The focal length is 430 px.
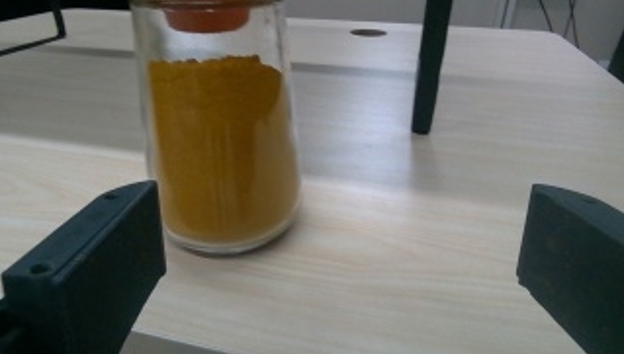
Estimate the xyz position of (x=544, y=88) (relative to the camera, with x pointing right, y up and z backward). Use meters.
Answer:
(0.189, 0.072, -0.348)

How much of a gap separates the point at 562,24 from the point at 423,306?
180.4cm

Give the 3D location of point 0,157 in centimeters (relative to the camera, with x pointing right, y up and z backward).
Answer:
(-17.4, 1.1, -23.0)

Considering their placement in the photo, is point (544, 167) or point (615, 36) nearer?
point (544, 167)

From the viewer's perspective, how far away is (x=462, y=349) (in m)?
0.12

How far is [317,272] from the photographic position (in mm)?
150

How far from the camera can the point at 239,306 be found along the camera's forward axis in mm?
135

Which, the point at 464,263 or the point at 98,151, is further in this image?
the point at 98,151

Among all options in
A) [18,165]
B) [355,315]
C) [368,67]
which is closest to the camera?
[355,315]

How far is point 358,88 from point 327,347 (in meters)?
0.25

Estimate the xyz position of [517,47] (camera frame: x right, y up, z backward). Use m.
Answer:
(0.229, 0.144, -0.477)

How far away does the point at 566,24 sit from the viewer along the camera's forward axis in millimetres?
1581

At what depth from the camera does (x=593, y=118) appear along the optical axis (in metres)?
0.29

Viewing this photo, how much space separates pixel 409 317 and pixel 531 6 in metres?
1.78

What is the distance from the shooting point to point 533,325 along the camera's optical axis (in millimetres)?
132

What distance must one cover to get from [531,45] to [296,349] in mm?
489

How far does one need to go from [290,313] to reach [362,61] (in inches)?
13.33

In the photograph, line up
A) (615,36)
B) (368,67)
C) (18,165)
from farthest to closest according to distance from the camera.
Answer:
(615,36) → (368,67) → (18,165)

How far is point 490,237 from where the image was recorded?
171 mm

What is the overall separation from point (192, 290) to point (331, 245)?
0.177 feet

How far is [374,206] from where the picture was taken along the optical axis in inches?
7.46

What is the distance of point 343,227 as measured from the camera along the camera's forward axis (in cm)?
17.4

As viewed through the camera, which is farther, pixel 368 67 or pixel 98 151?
pixel 368 67
